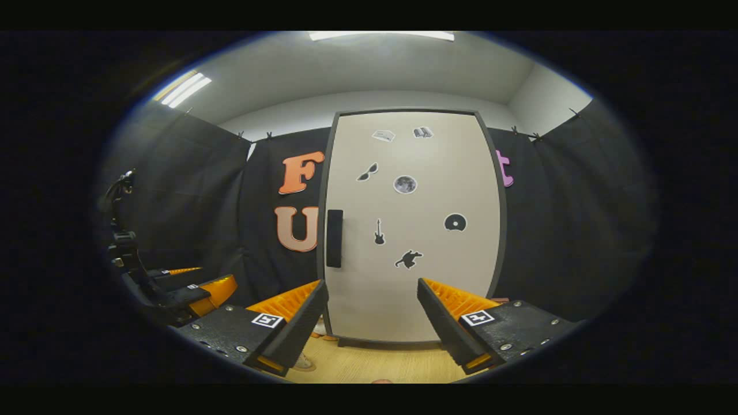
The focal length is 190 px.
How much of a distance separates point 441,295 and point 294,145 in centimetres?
119.6

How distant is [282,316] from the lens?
79mm

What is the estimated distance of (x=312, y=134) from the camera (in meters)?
1.029

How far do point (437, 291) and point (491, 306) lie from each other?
46mm

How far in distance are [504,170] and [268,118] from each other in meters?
2.332

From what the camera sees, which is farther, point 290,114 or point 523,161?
point 290,114

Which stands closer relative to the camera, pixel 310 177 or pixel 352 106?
pixel 310 177

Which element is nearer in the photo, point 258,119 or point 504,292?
point 504,292

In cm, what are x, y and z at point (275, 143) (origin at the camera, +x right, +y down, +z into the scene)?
(-63.9, -53.2, 105.4)

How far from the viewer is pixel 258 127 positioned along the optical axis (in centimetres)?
163.4

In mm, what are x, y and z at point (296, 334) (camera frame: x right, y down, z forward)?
(-38, 72, 70)

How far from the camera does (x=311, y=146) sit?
1011 millimetres

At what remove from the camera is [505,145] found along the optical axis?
33.87 inches

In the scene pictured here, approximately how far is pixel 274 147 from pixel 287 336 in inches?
50.46

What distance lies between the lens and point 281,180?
1.009 m

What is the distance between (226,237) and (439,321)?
3.500ft

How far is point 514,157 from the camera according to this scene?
842 millimetres

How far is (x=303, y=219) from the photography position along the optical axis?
944mm

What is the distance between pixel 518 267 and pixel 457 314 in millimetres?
1110

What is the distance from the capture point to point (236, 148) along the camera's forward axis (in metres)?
0.847

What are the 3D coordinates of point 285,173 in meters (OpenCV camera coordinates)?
(-0.514, -0.264, 1.009)
